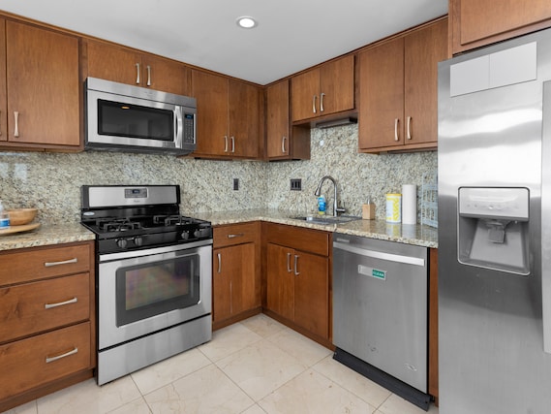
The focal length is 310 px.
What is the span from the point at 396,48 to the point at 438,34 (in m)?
0.26

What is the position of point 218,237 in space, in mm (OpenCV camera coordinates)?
(-463, 242, 2456)

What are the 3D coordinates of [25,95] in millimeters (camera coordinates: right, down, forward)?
(-1546, -688, 1837)

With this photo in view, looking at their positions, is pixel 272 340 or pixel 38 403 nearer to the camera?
pixel 38 403

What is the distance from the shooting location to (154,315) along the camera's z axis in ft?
6.68

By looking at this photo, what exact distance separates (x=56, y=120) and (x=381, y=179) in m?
2.39

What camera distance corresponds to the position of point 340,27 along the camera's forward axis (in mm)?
2023

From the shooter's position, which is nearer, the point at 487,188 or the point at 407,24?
the point at 487,188

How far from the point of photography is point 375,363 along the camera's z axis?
1931 mm

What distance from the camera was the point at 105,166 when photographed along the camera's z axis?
2401 mm

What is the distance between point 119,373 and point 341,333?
1.46 m

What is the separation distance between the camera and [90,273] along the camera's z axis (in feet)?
5.93

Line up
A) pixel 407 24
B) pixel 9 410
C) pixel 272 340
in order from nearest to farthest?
pixel 9 410, pixel 407 24, pixel 272 340

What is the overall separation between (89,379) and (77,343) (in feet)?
1.01

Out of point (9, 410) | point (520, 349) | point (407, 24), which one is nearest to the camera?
point (520, 349)

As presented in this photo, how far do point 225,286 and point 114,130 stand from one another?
1445mm

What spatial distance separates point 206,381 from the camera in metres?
1.90

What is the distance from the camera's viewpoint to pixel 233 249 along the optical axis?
101 inches

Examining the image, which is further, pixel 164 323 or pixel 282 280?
pixel 282 280

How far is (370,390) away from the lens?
6.13 ft

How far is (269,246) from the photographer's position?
2680mm

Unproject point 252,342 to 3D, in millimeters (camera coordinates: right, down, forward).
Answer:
(-183, 1050, 2371)

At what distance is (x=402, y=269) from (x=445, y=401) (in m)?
0.65
